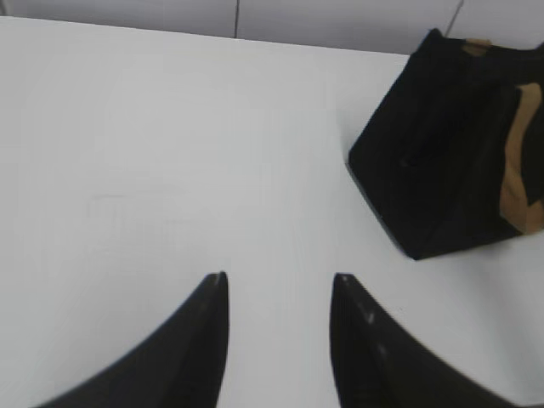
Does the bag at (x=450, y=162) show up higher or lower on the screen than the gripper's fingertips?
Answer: higher
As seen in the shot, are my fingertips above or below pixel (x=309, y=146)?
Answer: below
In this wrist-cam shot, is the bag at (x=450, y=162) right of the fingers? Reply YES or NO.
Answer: YES
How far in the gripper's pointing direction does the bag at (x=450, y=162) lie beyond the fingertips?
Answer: 224 mm
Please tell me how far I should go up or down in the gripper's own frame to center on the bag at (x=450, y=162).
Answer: down by 24 mm
